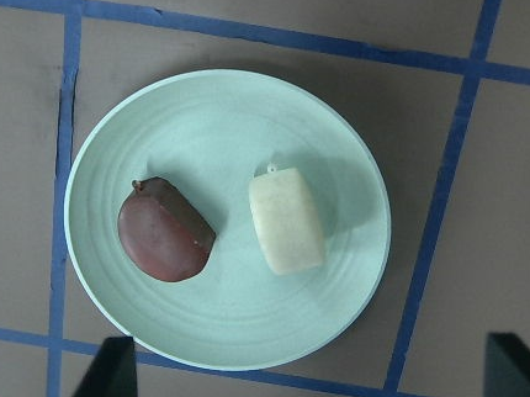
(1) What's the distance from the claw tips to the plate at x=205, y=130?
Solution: approx 211 millimeters
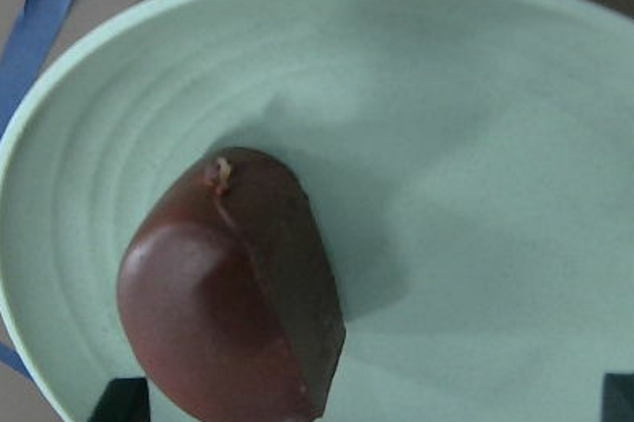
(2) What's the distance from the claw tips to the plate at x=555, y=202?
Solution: approx 58 millimeters
